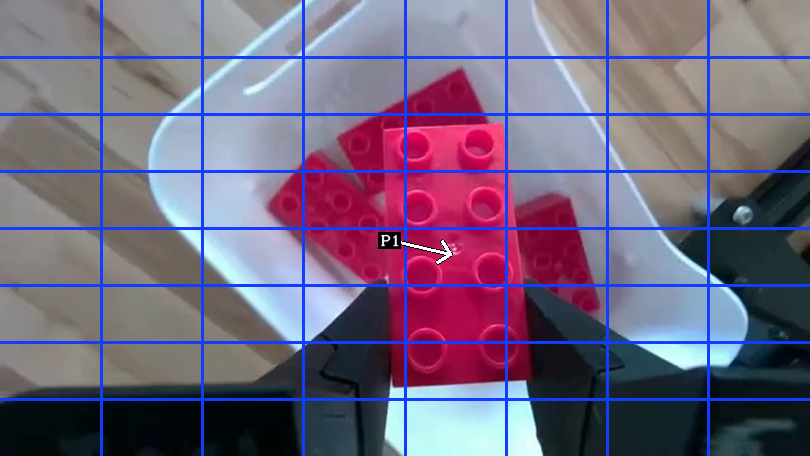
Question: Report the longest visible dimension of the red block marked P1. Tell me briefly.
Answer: Around 6.1 cm long.

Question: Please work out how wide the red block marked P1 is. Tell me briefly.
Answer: Around 3.1 cm, I'd say.

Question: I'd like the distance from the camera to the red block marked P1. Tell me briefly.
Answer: 9.6 cm.

